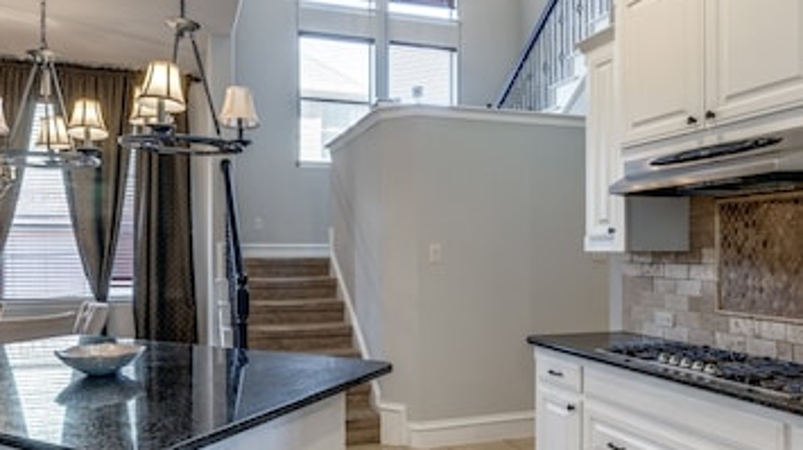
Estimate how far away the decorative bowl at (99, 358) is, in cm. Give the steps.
Edges: (54, 352), (141, 352)
Real size ≈ 30.6 cm
Size in the image = 141 − 54 = 87 px
Focal length ≈ 640 px
Distance from the camera = focal length × real size ÷ size in the image = 640 × 30.6 ÷ 87 = 225.1 cm
